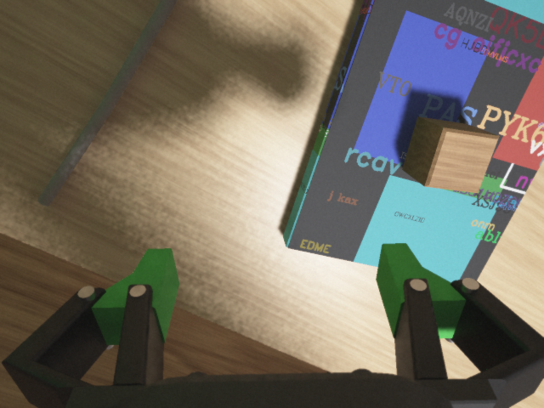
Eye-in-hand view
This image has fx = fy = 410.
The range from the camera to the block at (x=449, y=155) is 185 mm.
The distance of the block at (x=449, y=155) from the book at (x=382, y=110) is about 39 mm.
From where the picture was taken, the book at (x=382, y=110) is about 202 mm away.
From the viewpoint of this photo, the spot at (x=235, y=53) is 196 mm away.
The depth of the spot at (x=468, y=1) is 187 mm.
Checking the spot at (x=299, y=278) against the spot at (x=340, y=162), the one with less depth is the spot at (x=340, y=162).
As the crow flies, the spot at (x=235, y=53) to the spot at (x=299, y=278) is 134 mm.
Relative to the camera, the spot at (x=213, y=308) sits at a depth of 251 mm.
